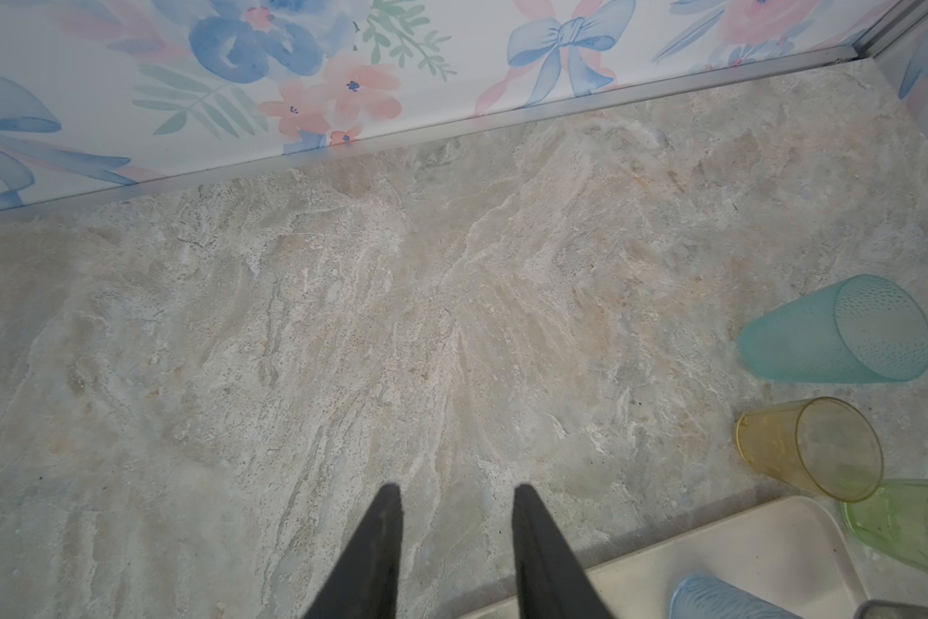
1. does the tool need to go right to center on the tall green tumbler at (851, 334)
yes
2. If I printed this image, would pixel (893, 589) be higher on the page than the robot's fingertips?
no
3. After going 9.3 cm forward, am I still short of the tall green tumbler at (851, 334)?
yes
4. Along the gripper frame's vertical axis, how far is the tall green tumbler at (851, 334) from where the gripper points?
8.5 cm down
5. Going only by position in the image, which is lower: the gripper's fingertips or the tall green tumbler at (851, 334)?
the gripper's fingertips
